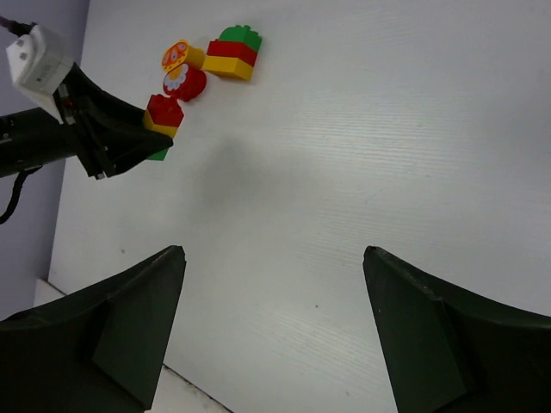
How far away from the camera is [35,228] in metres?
0.773

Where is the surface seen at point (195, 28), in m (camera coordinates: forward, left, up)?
(0.529, 0.122, 0.277)

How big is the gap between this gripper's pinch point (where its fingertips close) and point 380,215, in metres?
0.214

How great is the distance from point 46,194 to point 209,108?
532 mm

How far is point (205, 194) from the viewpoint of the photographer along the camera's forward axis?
48.4 centimetres

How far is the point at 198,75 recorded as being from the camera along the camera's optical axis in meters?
0.492

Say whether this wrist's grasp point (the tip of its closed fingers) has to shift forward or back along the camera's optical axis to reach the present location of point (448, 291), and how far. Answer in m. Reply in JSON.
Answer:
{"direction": "back", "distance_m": 0.059}

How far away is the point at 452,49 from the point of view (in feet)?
1.011

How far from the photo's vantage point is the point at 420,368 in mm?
90

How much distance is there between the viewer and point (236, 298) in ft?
1.423

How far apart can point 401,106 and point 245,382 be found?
362 mm

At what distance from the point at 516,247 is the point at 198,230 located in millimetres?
372

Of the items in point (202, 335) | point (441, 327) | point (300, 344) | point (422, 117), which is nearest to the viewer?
point (441, 327)

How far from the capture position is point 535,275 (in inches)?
10.23

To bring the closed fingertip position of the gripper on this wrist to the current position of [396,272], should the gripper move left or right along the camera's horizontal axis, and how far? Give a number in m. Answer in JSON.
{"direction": "right", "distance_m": 0.039}

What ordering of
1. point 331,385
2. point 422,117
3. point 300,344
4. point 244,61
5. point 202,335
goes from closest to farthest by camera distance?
point 422,117 → point 331,385 → point 300,344 → point 244,61 → point 202,335

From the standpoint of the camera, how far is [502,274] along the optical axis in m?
0.272

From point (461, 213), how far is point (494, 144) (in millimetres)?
63

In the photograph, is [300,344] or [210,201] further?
[210,201]

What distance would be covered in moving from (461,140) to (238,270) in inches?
11.42

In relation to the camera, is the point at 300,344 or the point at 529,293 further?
the point at 300,344

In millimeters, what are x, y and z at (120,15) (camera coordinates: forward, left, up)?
(673, 306, 382)

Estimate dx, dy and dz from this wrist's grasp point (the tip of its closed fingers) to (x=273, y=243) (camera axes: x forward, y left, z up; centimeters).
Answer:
(25.9, -0.1, -2.5)

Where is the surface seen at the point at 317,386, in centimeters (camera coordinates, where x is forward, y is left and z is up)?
(35.9, -4.8, -19.3)

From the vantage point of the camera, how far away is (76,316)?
73mm

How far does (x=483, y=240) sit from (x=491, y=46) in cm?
16.8

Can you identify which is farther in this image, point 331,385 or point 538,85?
point 331,385
